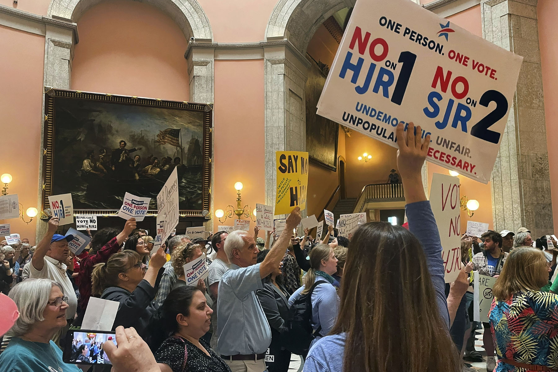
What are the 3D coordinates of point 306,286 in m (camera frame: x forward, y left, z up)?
(3.89, -0.23, -0.84)

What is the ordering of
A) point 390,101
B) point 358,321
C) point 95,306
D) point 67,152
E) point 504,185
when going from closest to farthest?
point 358,321 < point 390,101 < point 95,306 < point 504,185 < point 67,152

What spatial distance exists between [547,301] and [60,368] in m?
2.95

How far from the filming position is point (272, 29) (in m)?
15.6

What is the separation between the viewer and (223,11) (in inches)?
622

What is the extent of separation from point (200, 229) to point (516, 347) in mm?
5119

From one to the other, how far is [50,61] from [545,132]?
44.1ft

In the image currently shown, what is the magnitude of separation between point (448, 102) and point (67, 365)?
2.47 m

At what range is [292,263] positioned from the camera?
19.2ft

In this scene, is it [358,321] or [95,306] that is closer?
[358,321]

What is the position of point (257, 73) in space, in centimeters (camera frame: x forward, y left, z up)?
(1573, 72, 385)

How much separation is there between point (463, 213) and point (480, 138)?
418 inches

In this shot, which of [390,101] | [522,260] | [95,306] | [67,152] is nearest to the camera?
[390,101]

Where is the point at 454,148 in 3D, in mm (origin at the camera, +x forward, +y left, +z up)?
(2129, -809, 175)

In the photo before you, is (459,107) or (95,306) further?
(95,306)

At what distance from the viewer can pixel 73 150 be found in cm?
1327

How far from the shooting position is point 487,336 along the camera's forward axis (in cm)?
621

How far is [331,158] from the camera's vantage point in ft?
73.2

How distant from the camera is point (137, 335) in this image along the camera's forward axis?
1308mm

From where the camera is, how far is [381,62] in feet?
6.73

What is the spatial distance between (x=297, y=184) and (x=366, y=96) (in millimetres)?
3466

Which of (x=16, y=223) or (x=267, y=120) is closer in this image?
(x=16, y=223)

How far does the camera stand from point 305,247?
9.56 meters
